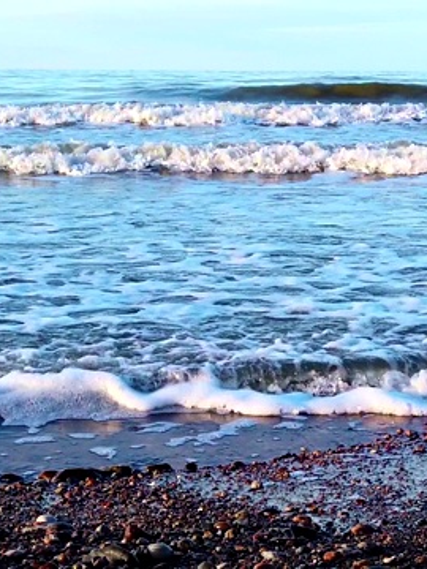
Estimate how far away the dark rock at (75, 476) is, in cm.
413.3
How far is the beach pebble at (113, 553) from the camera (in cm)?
323.2
